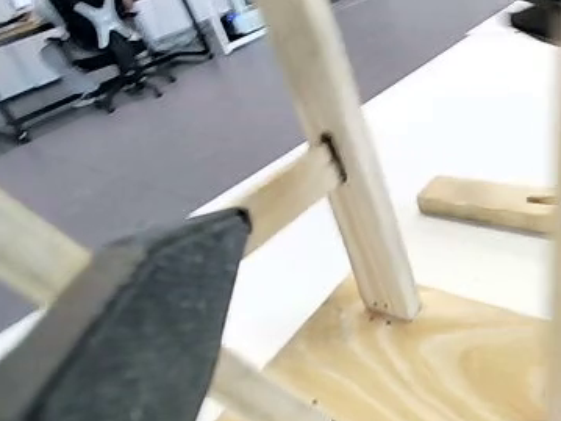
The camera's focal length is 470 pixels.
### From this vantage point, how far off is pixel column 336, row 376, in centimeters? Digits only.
27.3

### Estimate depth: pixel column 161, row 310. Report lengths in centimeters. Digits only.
7.3

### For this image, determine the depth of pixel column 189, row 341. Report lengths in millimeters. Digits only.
79

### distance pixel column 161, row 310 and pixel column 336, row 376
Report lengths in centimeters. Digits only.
22.1

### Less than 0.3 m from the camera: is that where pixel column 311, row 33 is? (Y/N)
Y

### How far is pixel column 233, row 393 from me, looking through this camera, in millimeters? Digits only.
211

